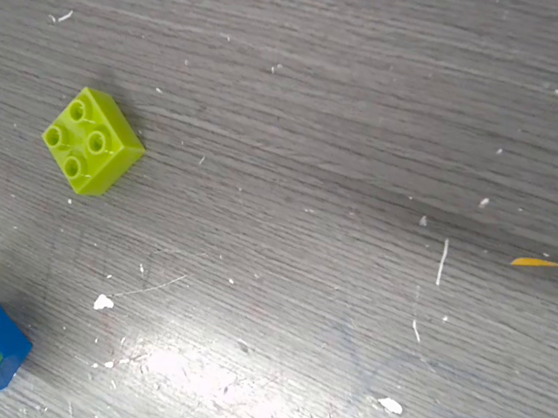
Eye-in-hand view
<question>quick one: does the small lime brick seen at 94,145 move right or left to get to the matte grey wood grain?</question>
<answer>right</answer>
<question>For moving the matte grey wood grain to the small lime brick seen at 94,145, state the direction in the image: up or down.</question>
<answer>down</answer>
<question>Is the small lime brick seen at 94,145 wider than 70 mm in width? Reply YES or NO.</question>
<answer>NO</answer>
